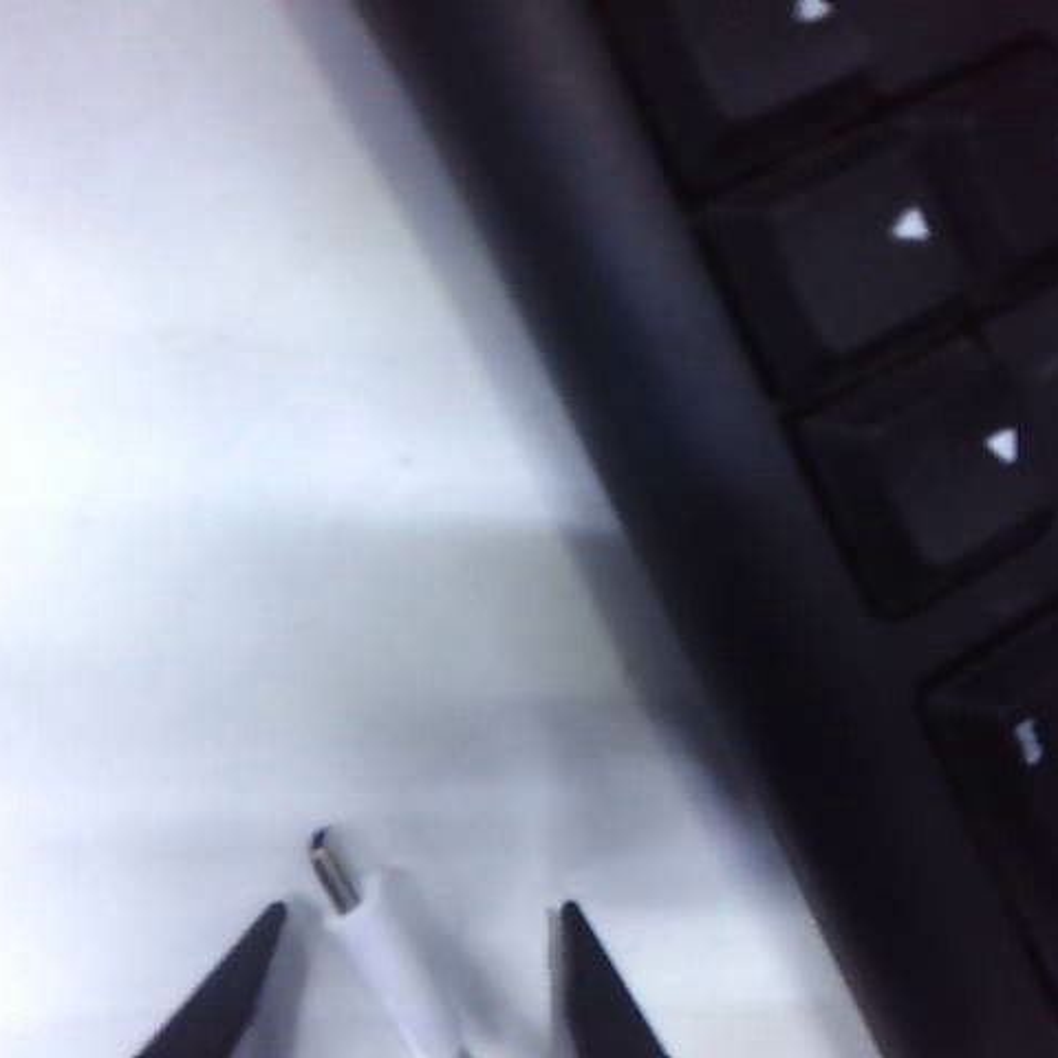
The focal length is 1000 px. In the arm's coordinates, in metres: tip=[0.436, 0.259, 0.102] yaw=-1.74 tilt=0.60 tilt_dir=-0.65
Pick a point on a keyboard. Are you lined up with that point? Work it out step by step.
Keyboard: at (858, 441)
Spot straight below the gripper: (408, 884)
Error right in the image ≈ 0.032 m
Error up in the image ≈ 0.045 m
Image right, in the arm's axes = (cos(yaw), sin(yaw)) = (cos(-1.74), sin(-1.74)) = (-0.168, -0.986)
Image up, in the arm's axes = (-sin(yaw), cos(yaw)) = (0.986, -0.168)
Move = error right * image right + error up * image up = 0.032 * (-0.168, -0.986) + 0.045 * (0.986, -0.168) = (0.039, -0.039) m
New position = tip + move = (0.436, 0.259) + (0.039, -0.039) = (0.475, 0.220) m
Distance to move = sqrt(0.039^2 + (-0.039)^2) = 0.055 m
Lined up (within 0.02 m)? 0.055 >= 0.02, so no
